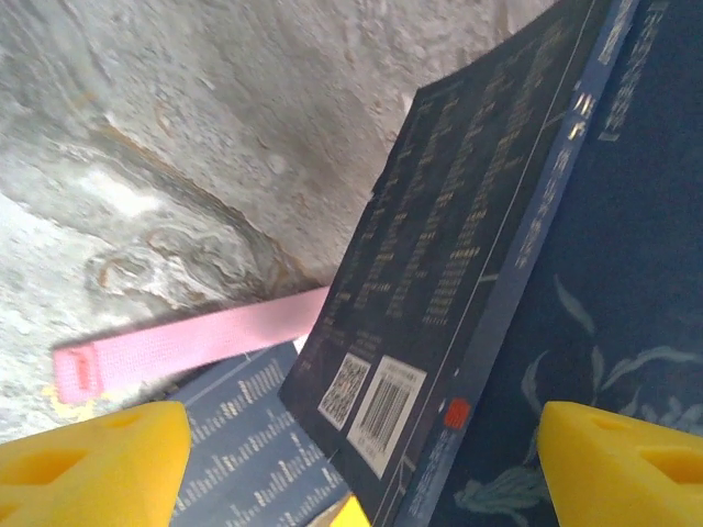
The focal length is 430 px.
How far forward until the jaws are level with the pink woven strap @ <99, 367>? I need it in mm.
Looks like 88 millimeters.
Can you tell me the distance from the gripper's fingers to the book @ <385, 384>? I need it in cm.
3.5 centimeters from the fingertips.
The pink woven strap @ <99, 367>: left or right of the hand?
From what I can see, left.
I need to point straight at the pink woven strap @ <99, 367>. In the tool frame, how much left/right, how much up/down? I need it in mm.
The gripper should go 122 millimeters to the left and 57 millimeters down.
